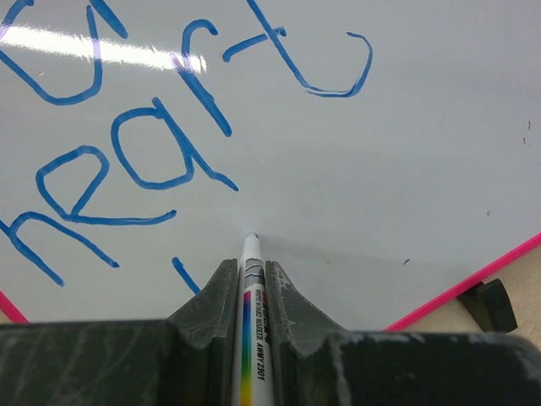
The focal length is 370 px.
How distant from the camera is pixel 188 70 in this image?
16.5 centimetres

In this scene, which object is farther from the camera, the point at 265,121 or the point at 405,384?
the point at 265,121

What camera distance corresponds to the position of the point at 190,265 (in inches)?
7.14

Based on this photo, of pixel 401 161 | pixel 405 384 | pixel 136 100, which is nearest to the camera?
pixel 405 384

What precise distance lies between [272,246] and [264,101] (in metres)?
0.070

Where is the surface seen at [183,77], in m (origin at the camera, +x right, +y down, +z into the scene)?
(-0.039, -0.057, 0.165)

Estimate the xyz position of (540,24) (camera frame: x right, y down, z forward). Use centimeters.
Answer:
(12.8, -8.5, 17.9)

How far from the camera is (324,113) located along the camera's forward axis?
177 mm

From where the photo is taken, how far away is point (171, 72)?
0.164 m

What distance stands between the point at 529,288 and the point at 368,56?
16.5 cm

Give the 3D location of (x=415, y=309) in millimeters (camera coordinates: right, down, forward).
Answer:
(81, 60, 207)

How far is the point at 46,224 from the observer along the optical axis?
0.550ft

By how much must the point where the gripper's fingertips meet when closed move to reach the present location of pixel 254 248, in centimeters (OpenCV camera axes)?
(0.0, -0.8, 1.3)

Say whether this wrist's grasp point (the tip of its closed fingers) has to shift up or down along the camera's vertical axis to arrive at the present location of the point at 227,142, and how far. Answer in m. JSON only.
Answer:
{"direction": "up", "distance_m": 0.057}

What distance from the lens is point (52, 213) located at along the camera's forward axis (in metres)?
0.167

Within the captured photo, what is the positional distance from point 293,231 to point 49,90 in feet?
0.425

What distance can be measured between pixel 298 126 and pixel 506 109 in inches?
4.16

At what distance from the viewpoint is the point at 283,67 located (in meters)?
0.170

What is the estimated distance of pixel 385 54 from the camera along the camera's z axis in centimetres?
17.5

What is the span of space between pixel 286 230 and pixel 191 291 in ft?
0.188

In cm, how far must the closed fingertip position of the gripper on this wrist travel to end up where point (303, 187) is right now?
5.5

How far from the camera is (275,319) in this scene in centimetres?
8.7

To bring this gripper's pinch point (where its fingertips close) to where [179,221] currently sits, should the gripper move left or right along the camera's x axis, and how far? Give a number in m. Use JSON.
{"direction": "left", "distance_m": 0.037}

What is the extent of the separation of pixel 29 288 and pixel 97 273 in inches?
1.32

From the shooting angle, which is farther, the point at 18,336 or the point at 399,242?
the point at 399,242

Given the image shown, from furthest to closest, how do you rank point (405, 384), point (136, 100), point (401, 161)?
1. point (401, 161)
2. point (136, 100)
3. point (405, 384)
